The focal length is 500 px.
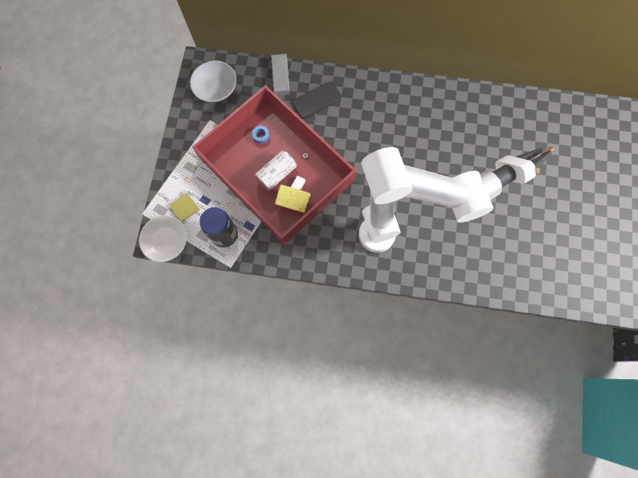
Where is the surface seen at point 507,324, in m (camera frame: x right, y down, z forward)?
(0.860, 0.389, 2.263)

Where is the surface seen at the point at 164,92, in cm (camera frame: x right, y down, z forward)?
(-81.8, -77.3, 261.9)

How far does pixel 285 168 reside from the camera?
148.5cm

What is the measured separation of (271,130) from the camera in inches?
62.20

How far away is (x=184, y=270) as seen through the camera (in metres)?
2.366

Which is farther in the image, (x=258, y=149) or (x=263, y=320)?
(x=263, y=320)

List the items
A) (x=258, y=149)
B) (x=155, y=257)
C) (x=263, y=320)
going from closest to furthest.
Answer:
(x=155, y=257), (x=258, y=149), (x=263, y=320)

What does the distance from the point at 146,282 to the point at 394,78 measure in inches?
58.61

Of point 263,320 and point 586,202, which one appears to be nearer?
point 586,202

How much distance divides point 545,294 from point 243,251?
88.8cm

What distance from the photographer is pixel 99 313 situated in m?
2.322

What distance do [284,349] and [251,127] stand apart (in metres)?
1.096

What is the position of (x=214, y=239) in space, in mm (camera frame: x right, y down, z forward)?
(-296, 2, 1397)

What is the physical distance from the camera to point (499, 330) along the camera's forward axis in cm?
225.6

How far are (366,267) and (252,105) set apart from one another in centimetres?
62.3

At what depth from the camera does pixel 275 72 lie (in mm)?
1608

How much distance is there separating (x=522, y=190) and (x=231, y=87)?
3.199ft

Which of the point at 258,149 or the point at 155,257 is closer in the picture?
the point at 155,257

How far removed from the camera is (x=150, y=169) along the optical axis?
250.6 centimetres

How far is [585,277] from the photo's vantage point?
1.436 meters

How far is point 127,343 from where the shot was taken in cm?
228.3

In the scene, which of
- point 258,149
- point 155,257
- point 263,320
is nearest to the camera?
point 155,257

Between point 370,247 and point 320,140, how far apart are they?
1.171 feet
